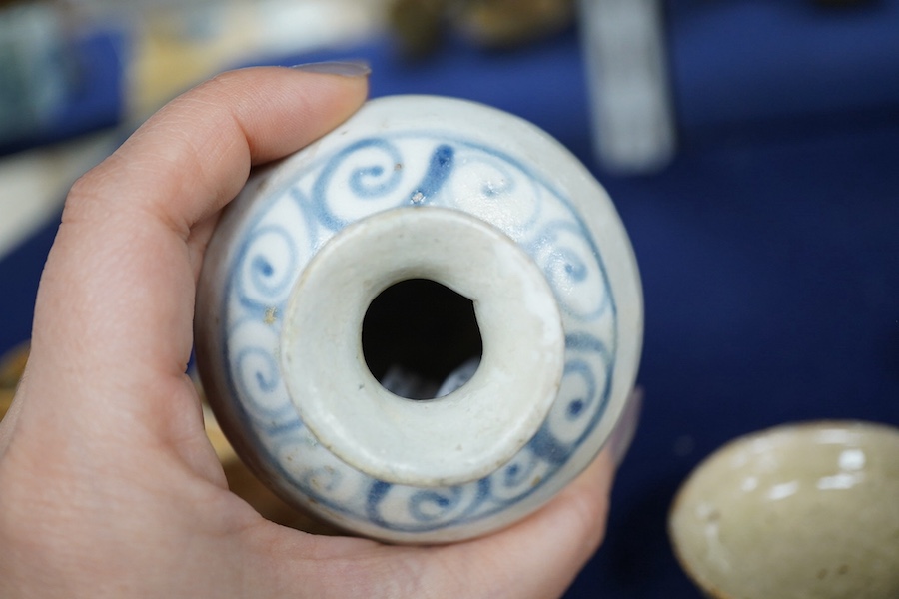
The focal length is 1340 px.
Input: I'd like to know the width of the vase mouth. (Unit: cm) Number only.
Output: 4.5
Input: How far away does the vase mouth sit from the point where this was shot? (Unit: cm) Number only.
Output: 21.7
